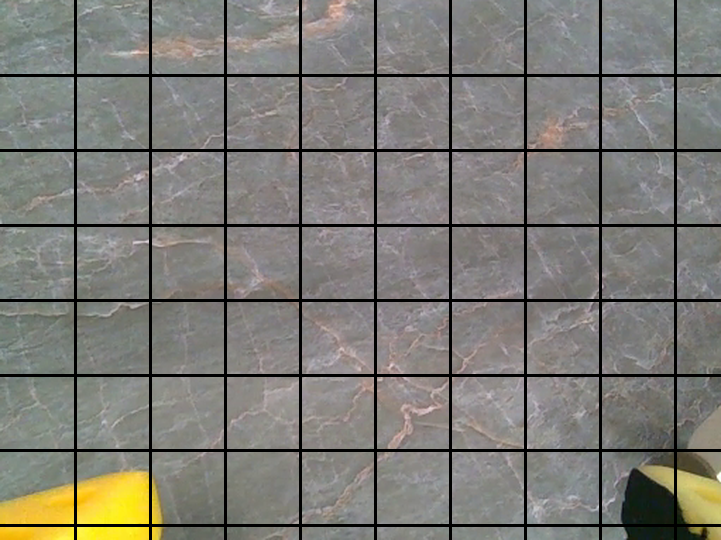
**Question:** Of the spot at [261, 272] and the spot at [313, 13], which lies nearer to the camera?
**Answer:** spot at [261, 272]

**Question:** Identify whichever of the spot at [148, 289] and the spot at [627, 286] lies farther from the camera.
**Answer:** spot at [627, 286]

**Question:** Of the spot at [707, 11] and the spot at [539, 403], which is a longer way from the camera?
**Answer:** spot at [707, 11]

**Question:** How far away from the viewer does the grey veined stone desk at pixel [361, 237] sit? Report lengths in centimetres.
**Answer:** 20.4

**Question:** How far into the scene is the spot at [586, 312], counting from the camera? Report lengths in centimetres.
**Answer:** 21.8

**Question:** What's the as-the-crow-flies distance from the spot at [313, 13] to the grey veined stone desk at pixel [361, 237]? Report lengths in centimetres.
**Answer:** 11.1

